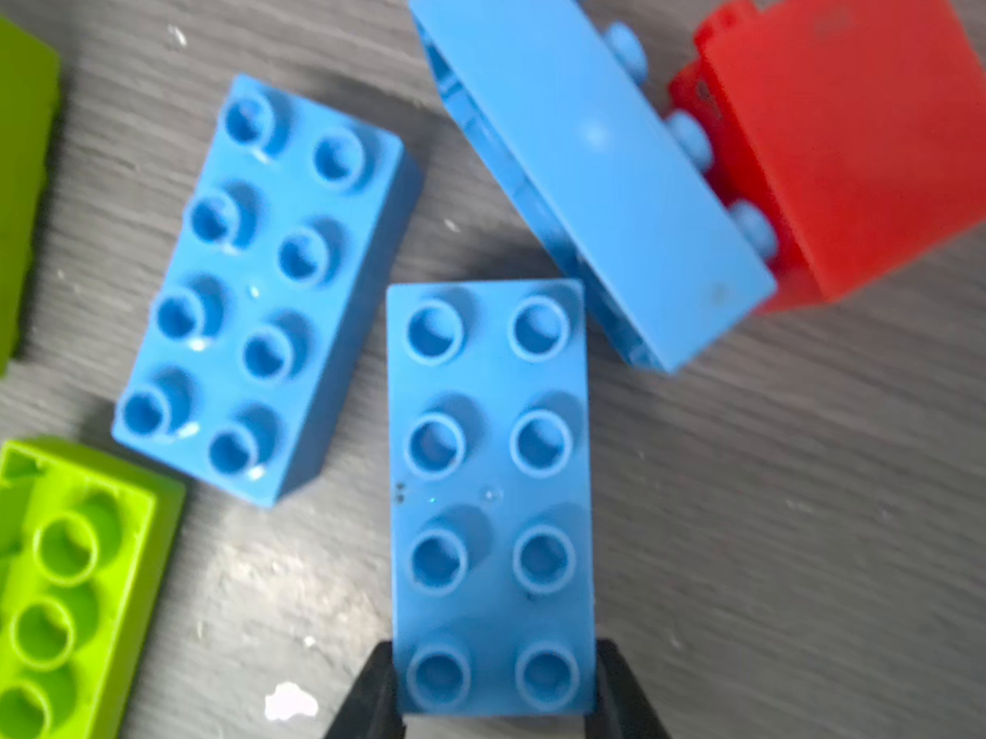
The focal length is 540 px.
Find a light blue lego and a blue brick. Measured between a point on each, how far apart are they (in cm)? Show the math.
Light blue lego: at (592, 165), depth ≈ 7.8 cm
Blue brick: at (490, 367), depth ≈ 8.5 cm
Offset in the image plane ≈ 3.1 cm
Depth offset = 8.5 − 7.8 = 0.7 cm
Total distance = √(offset in the image plane² + depth offset²) = √(3.1² + 0.7²) = 3.2 cm
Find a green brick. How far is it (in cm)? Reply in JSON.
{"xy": [80, 522], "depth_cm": 10.3}
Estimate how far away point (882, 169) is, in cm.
7.5
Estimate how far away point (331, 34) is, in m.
0.111
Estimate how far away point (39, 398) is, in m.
0.116
